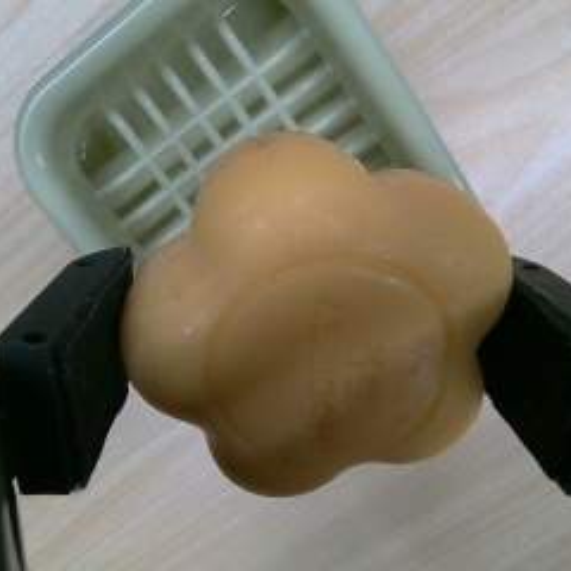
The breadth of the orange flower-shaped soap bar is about 2.4 inches.
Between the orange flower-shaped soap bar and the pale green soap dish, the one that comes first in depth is the orange flower-shaped soap bar.
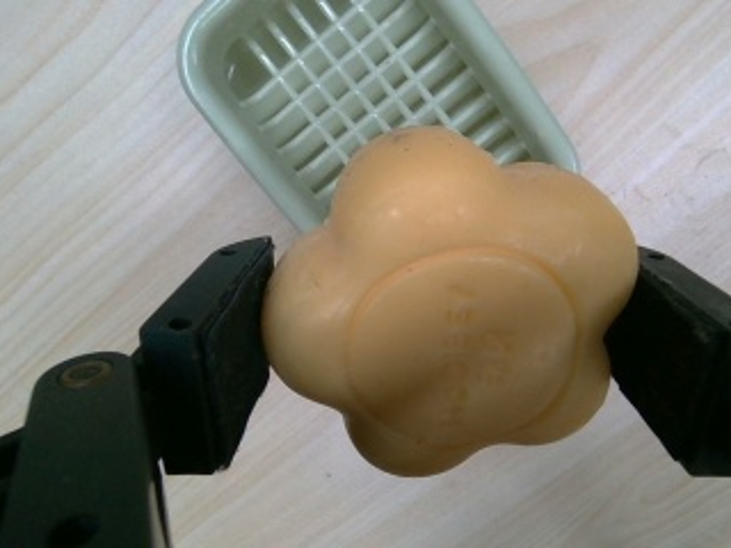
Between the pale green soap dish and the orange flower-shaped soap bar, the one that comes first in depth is the orange flower-shaped soap bar.
